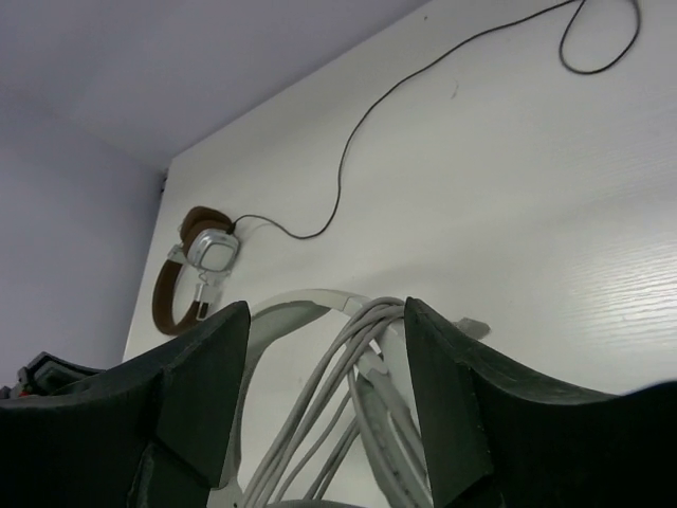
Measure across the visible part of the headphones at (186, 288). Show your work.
Physical span ≈ 20.1 cm
Opposite edges: (166, 333), (221, 213)
Span in the image = sqrt((221 - 166)^2 + (333 - 213)^2) = 132 px
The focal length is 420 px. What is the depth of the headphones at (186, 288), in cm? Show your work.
Depth = focal length * physical span / span in the image = 420 * 20.1 / 132 = 64.0 cm
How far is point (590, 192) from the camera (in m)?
0.361
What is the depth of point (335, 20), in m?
0.623
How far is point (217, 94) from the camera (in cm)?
75.9
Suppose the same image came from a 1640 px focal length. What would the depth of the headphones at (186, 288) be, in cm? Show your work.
Depth = focal length * physical span / span in the image = 1640 * 20.1 / 132 = 249.7 cm
